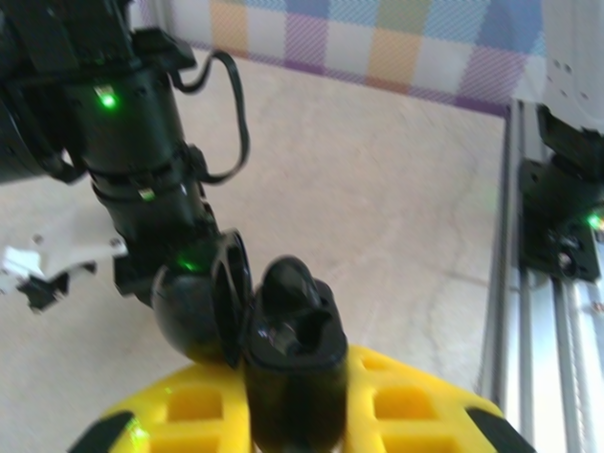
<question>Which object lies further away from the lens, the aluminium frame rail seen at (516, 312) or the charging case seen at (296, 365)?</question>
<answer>aluminium frame rail</answer>
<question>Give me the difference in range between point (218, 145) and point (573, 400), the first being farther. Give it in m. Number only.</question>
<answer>0.226</answer>
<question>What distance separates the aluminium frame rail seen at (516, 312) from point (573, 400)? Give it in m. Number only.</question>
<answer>0.077</answer>
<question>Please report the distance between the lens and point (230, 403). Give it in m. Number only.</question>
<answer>0.062</answer>
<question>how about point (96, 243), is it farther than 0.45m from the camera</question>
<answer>No</answer>
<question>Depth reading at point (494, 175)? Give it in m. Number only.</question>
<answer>0.490</answer>
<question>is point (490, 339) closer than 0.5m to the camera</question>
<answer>Yes</answer>
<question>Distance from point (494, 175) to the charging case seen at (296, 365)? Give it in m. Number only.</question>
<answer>0.503</answer>
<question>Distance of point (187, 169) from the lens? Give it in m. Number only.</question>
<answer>0.220</answer>
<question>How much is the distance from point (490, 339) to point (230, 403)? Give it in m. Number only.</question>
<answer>0.311</answer>
